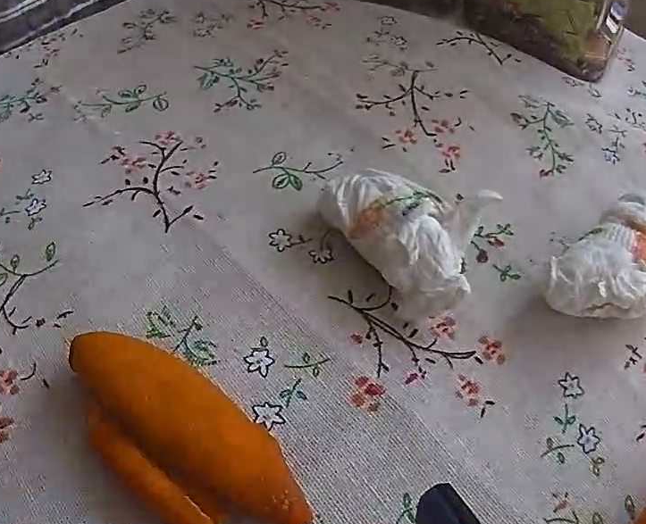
The spot at (381,28) or the spot at (485,164), farther from camera? Answer in a sentence.
Ranking the spot at (381,28) and the spot at (485,164) by depth, the farther comes out as the spot at (381,28).
The spot at (125,519) or the spot at (485,65), farther from camera? Answer in a sentence.
Ranking the spot at (125,519) and the spot at (485,65) by depth, the farther comes out as the spot at (485,65).
The spot at (634,519) or the spot at (80,194), farther from camera? Answer in a sentence.
Ranking the spot at (634,519) and the spot at (80,194) by depth, the farther comes out as the spot at (80,194).
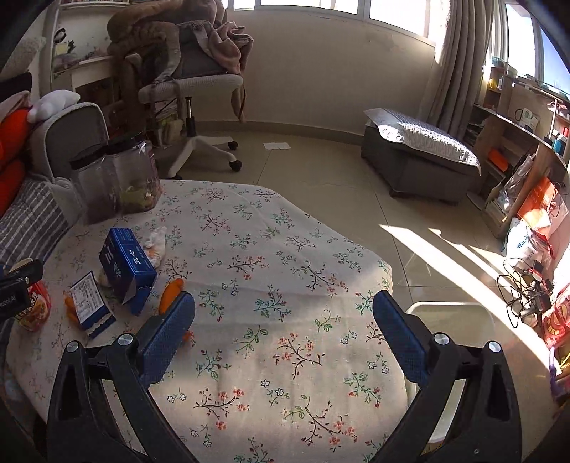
The spot at (394,183) or the spot at (330,375), farther from camera? Answer in a sentence.
Ranking the spot at (394,183) and the spot at (330,375) by depth, the farther comes out as the spot at (394,183).
The spot at (124,376) or the spot at (394,187), farther from camera? Answer in a sentence.
Ranking the spot at (124,376) and the spot at (394,187) by depth, the farther comes out as the spot at (394,187).
The spot at (217,219) or the spot at (240,159), farther from camera? Answer in a sentence.
Ranking the spot at (217,219) and the spot at (240,159) by depth, the farther comes out as the spot at (240,159).
